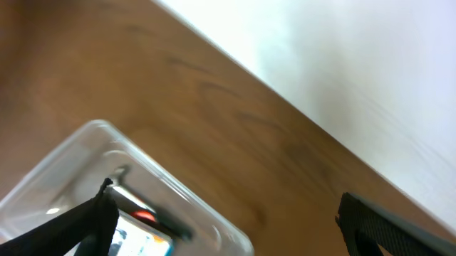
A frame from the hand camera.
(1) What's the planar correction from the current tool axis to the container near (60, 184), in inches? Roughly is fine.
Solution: Left 12 inches, then down 8 inches.
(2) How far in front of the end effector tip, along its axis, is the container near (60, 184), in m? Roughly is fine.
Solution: 0.25 meters.
